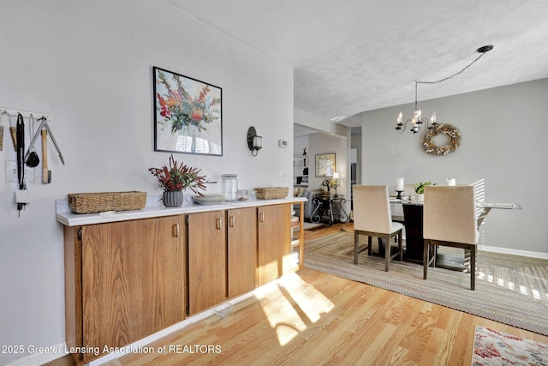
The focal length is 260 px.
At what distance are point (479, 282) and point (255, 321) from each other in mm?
2442

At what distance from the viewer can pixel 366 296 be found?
96.1 inches

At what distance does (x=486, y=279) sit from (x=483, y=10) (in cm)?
264

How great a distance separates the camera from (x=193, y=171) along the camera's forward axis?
228 cm

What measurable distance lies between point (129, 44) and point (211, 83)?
0.71 metres

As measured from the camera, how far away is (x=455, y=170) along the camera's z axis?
14.4 ft

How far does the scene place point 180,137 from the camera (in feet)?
7.16

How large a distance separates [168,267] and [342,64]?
2997 millimetres

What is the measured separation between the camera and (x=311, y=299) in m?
2.36

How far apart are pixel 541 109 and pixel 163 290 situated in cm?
524

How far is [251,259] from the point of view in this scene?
232 centimetres

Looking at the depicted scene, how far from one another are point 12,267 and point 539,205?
572 cm

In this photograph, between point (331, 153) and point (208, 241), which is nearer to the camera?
point (208, 241)

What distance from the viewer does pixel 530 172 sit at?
379cm

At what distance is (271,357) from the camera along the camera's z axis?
1591mm

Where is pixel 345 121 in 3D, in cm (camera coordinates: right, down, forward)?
(174, -150, 635)

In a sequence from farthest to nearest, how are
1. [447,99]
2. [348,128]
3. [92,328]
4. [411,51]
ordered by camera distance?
1. [348,128]
2. [447,99]
3. [411,51]
4. [92,328]

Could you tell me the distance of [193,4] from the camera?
2.15m

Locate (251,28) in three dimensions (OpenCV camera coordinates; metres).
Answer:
(-0.22, -1.47, 2.49)

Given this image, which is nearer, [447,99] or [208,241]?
[208,241]

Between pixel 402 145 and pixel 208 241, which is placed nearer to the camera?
pixel 208 241

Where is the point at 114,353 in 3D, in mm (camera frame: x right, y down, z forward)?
(-944, 1007, 1545)

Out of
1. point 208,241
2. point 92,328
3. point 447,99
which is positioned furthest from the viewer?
point 447,99
